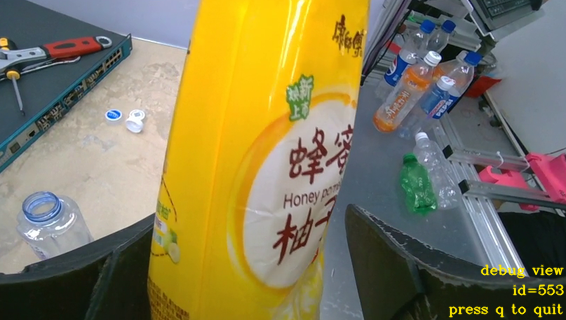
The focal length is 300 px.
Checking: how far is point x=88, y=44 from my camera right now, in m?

0.621

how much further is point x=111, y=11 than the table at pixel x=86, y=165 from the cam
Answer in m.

0.249

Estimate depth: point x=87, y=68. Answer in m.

0.604

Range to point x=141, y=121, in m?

0.601

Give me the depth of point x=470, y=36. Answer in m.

1.181

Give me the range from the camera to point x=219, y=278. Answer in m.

0.066

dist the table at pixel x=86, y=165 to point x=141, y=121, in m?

0.131

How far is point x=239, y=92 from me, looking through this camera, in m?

0.062

